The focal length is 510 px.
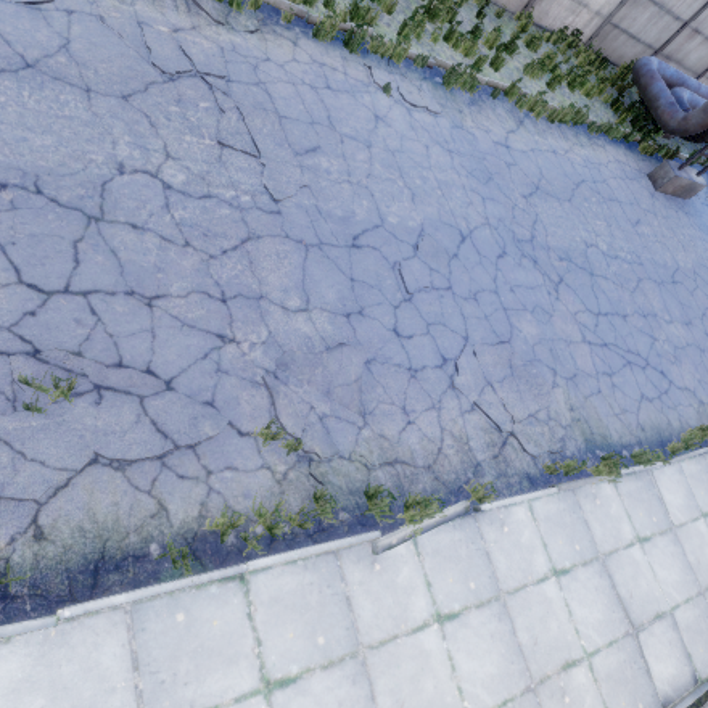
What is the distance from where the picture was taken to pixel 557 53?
47.9 feet

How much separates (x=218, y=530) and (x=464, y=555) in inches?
115

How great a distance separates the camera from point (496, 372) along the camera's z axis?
773 cm

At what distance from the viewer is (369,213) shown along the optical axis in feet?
26.5

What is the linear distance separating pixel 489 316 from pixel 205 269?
14.7 ft

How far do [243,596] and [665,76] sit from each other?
60.6ft

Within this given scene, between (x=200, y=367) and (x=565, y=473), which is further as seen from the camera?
(x=565, y=473)

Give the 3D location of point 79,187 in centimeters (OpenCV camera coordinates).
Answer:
(-299, -178, 588)

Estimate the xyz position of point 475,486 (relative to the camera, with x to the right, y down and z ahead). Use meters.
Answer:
(1.51, 1.67, 6.25)

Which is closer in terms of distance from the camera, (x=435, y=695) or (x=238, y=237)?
(x=435, y=695)

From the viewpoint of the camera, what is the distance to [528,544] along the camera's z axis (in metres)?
6.42

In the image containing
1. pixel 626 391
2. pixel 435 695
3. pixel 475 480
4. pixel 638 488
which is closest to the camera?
pixel 435 695

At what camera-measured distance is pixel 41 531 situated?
410cm

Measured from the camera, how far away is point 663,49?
17.7 metres

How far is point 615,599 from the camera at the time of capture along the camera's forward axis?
6670mm

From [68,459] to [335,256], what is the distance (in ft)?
13.9

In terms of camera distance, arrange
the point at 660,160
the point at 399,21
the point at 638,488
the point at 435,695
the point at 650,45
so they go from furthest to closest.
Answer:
the point at 650,45 → the point at 660,160 → the point at 399,21 → the point at 638,488 → the point at 435,695

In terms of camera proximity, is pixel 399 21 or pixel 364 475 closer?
pixel 364 475

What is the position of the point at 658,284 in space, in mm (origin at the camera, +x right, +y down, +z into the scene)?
(6990, -1543, 11896)

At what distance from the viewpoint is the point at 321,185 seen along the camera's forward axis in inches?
308

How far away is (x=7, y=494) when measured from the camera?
4.04 m

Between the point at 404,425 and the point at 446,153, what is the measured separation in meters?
5.95

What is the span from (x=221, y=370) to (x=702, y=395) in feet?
32.6
